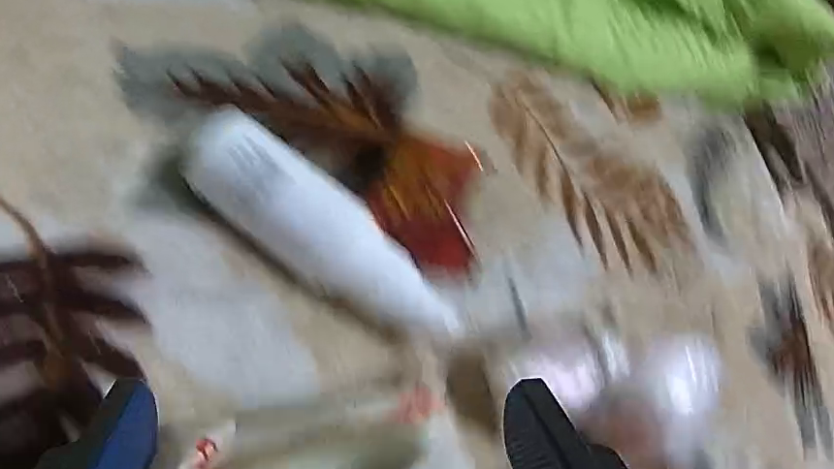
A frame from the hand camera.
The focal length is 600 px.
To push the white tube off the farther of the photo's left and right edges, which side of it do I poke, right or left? left
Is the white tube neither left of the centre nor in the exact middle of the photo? no
